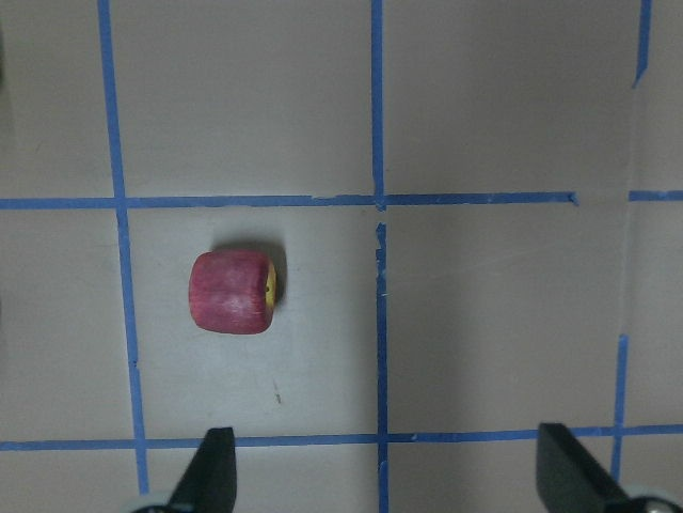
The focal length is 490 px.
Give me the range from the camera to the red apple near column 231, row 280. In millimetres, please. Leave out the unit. 414
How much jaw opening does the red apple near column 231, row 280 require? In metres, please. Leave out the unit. 0.071
